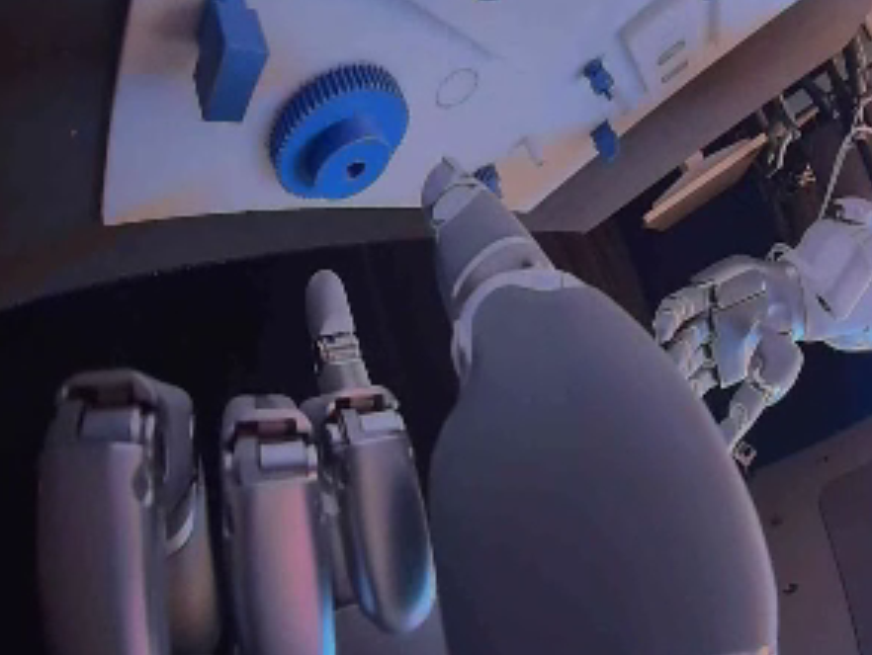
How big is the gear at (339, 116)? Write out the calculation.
Actual size ≈ 4.7 cm
Endpoints: (339, 69), (339, 200)
Apparent size = 200 − 69 = 131 px
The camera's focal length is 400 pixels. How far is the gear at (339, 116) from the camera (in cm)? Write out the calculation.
Distance = focal length × actual size ÷ apparent size = 400 × 4.7 ÷ 131 = 14.4 cm
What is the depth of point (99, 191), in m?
0.122
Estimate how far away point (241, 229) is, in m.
0.208
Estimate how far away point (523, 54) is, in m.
0.181
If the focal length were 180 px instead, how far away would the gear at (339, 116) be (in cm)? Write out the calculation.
Distance = focal length × actual size ÷ apparent size = 180 × 4.7 ÷ 131 = 6.5 cm
